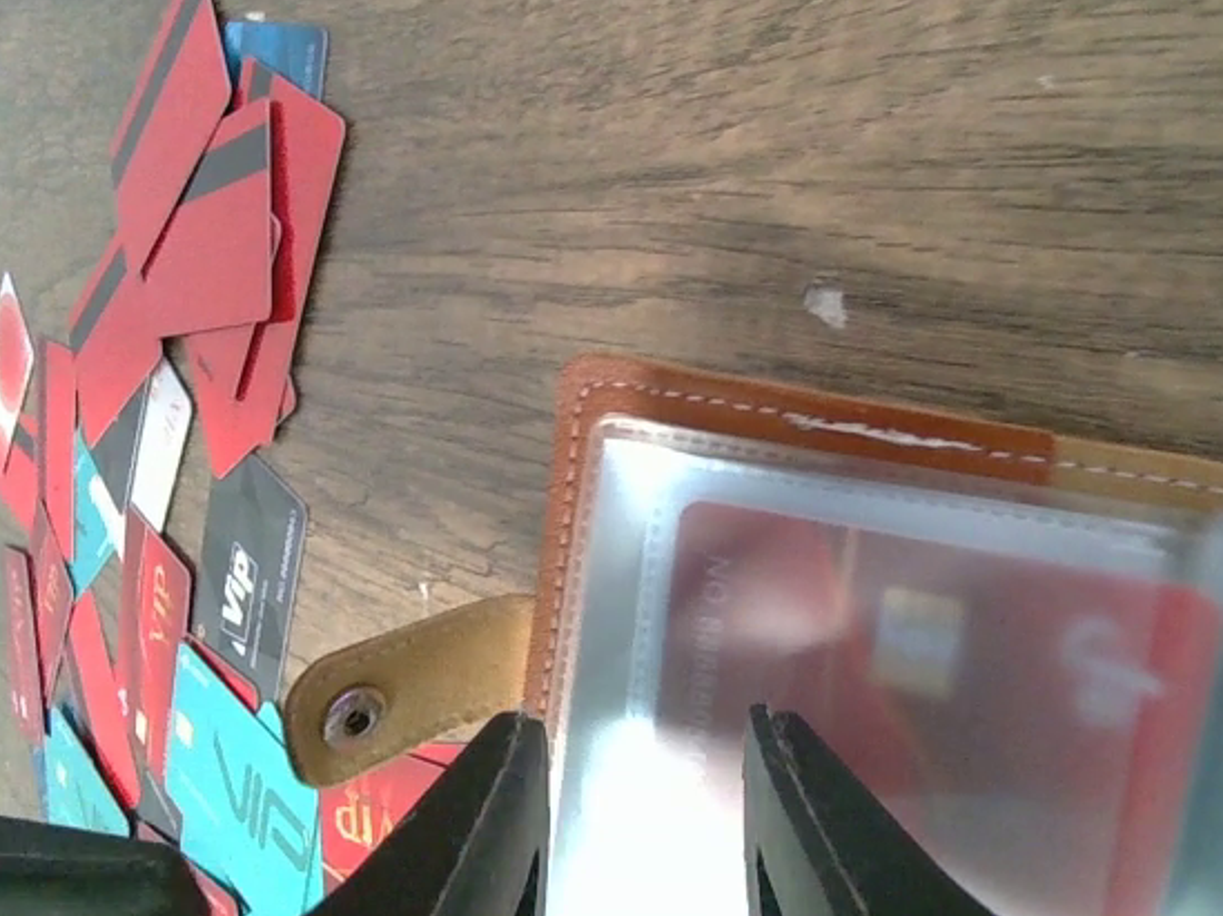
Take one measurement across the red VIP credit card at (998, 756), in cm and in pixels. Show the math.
True size ≈ 5.3 cm
Opposite edges: (658, 697), (1185, 789)
Apparent size = √((1185 − 658)² + (789 − 697)²) = 535 px
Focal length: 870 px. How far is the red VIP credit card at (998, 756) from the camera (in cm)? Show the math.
Distance from the camera = focal length × true size ÷ apparent size = 870 × 5.3 ÷ 535 = 8.6 cm
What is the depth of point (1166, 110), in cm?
8.8
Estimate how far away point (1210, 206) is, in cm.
8.6
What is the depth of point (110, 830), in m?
0.33
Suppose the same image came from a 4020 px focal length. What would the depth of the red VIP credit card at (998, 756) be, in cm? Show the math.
Distance from the camera = focal length × true size ÷ apparent size = 4020 × 5.3 ÷ 535 = 39.8 cm
